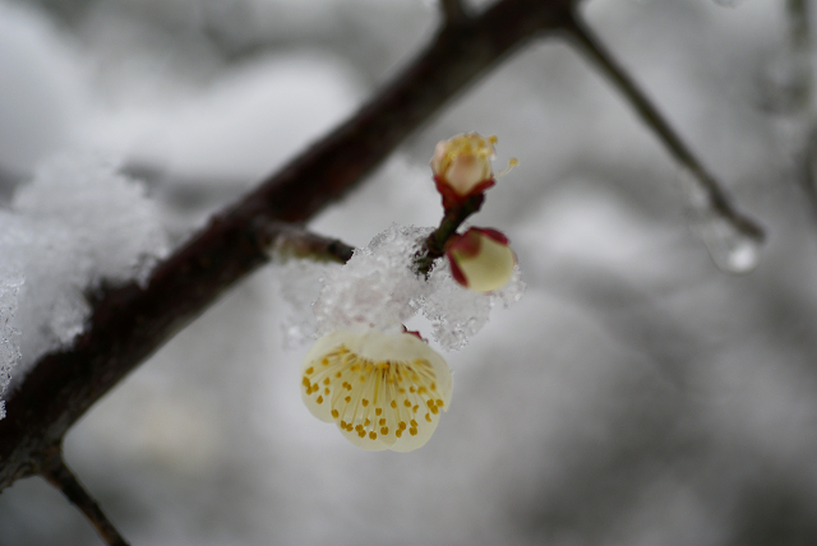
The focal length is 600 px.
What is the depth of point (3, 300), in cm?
8.4
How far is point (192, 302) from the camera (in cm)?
11.7
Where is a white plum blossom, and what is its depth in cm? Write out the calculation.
Position in the image: (377, 387)
Edges: (303, 365), (447, 408)
Apparent span = √((447 − 303)² + (408 − 365)²) = 150 px
Real span ≈ 2.5 cm
Depth = focal length × real span / apparent span = 600 × 2.5 / 150 = 10.0 cm
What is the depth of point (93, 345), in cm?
10.6
